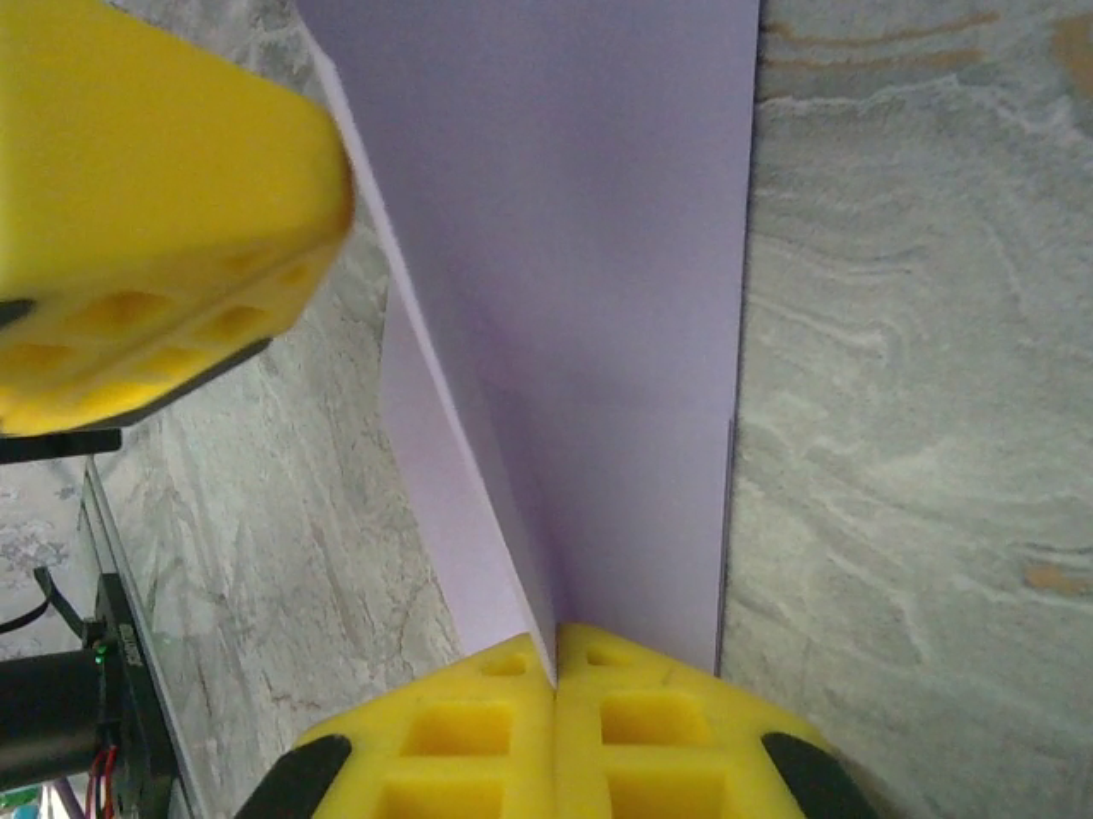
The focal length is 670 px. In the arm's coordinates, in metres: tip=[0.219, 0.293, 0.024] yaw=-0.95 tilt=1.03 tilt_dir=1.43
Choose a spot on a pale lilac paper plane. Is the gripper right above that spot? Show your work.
Pale lilac paper plane: at (549, 152)
Going straight down, the gripper lands at: (605, 654)
Gap right in the picture ≈ -0.004 m
Gap up in the picture ≈ 0.082 m
Picture right, in the arm's axes = (cos(yaw), sin(yaw)) = (cos(-0.95), sin(-0.95)) = (0.582, -0.813)
Picture up, in the arm's axes = (-sin(yaw), cos(yaw)) = (0.813, 0.582)
Move = gap right * picture right + gap up * picture up = -0.004 * (0.582, -0.813) + 0.082 * (0.813, 0.582) = (0.064, 0.051) m
Goal = tip + move = (0.219, 0.293) + (0.064, 0.051) = (0.283, 0.344) m
Length of the move = sqrt(0.064^2 + 0.051^2) = 0.082 m
Lined up (within 0.02 m)? 0.082 >= 0.02, so no
